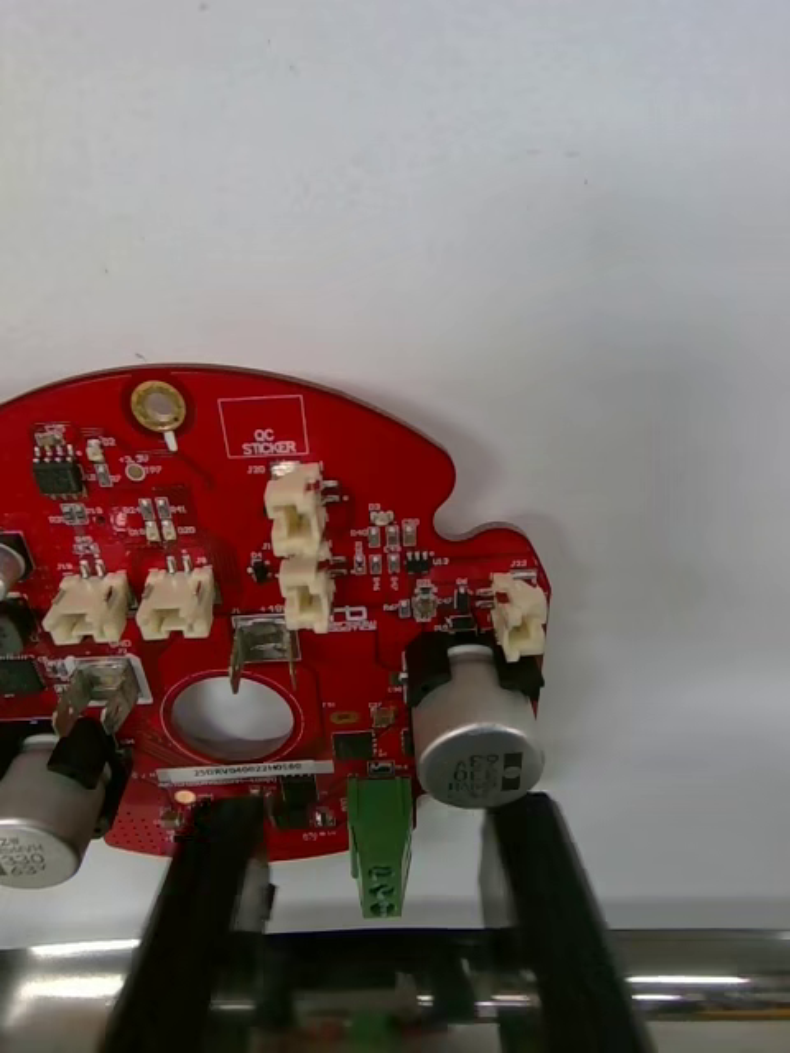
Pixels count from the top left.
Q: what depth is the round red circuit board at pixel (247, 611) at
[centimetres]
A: 8.6 cm
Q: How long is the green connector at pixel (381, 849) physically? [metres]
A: 0.021 m
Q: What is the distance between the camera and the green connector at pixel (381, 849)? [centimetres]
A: 9.7 cm
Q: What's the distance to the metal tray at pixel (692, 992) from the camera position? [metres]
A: 0.124 m
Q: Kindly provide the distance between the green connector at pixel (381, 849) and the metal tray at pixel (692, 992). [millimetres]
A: 78 mm
